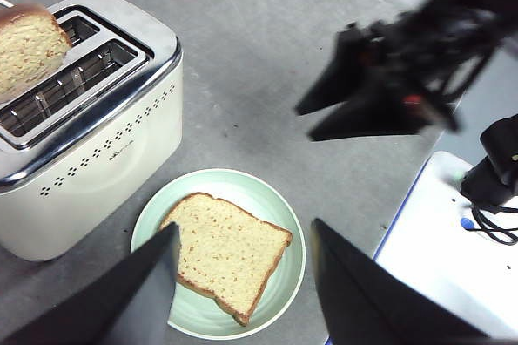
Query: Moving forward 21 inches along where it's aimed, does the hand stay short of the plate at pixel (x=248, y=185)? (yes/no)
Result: No
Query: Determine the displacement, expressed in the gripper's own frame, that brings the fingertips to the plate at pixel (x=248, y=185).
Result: 0.1 inches to the right, 7.0 inches down, 14.7 inches forward
